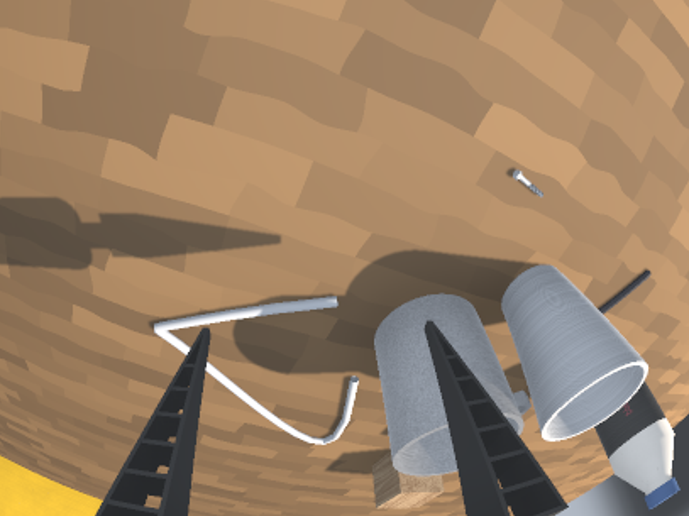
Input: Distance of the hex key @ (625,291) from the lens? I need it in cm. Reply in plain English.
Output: Along the camera's viewing axis, the hex key @ (625,291) is 25.1cm out.
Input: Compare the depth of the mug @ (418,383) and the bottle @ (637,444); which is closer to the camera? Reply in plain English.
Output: Between the bottle @ (637,444) and the mug @ (418,383), the nearer to the camera turns out to be the mug.
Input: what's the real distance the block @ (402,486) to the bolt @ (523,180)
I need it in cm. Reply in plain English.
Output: Measured point to point, the block @ (402,486) and the bolt @ (523,180) are 29.3cm apart.
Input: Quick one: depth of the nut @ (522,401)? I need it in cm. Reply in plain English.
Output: The distance between the camera and the nut @ (522,401) comes out to 30.6cm.
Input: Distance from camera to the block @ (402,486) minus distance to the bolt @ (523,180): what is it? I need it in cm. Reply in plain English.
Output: The difference in camera distance, the block @ (402,486) minus the bolt @ (523,180), is 13.3cm.
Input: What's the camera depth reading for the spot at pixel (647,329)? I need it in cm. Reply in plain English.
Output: By my estimate, the spot at pixel (647,329) is 29.8cm from the camera.
